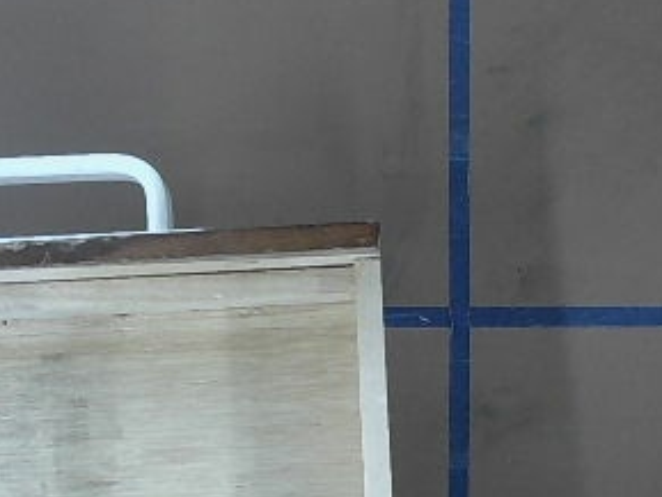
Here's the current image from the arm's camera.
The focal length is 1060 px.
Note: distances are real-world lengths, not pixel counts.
[INFO] est. distance point [172, 83] to point [385, 152]: 4.2 inches
[INFO] distance camera to point [548, 351]: 20.2 inches
[INFO] depth to point [385, 152]: 20.2 inches
